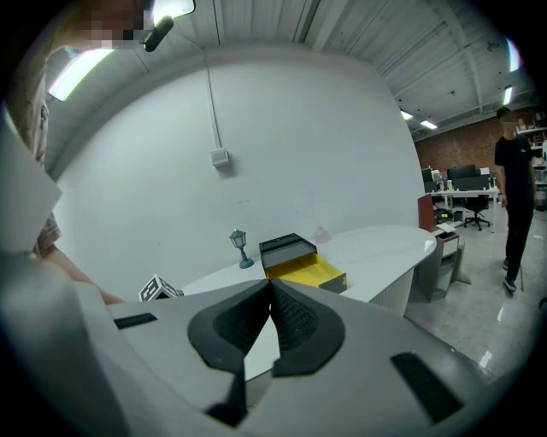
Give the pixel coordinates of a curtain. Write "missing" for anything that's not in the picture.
missing
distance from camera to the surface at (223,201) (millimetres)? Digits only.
673
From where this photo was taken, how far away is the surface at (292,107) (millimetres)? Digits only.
709
